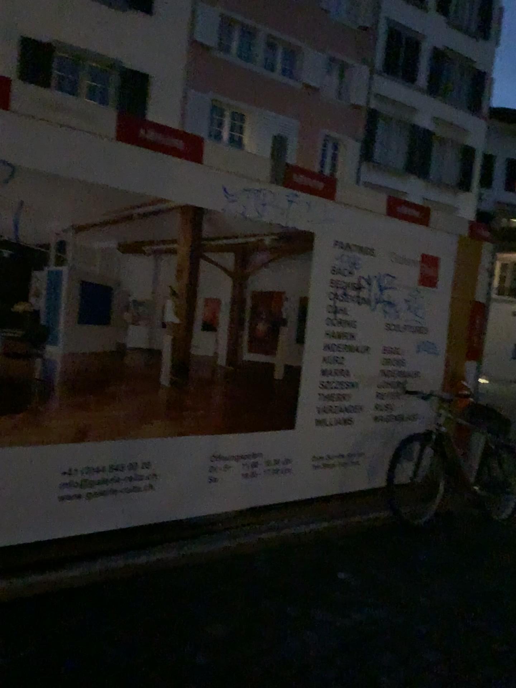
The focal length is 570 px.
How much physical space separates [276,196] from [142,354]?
1.29m

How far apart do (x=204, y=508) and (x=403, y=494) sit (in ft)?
6.02

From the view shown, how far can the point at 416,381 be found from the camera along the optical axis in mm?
4465

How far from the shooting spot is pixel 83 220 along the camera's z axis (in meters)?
2.79

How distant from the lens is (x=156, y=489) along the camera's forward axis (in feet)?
10.3

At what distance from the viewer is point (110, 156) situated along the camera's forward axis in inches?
111

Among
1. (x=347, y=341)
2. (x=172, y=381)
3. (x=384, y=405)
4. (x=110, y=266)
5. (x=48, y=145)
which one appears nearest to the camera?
(x=48, y=145)

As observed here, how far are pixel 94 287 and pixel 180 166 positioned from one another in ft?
2.69

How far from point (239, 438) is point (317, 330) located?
860mm

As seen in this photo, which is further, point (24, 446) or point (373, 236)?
point (373, 236)

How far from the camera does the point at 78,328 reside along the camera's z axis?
2.80 metres

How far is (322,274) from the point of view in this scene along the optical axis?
3727 millimetres

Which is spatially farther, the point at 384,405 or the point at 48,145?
the point at 384,405

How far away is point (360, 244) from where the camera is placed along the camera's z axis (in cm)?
396

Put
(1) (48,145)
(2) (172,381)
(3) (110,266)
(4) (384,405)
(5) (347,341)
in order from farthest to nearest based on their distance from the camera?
(4) (384,405), (5) (347,341), (2) (172,381), (3) (110,266), (1) (48,145)

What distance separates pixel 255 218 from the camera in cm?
337

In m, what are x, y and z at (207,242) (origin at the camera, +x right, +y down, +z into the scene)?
(-0.28, -0.54, 3.23)

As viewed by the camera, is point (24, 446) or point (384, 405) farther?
point (384, 405)

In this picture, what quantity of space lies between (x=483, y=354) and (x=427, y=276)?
0.91m

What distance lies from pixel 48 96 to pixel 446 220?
3114 millimetres

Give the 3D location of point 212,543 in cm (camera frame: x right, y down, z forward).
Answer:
(-25, 117, 323)

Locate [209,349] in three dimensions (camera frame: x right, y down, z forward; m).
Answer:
(-0.27, 0.07, 3.28)

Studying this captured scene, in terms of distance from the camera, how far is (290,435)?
146 inches
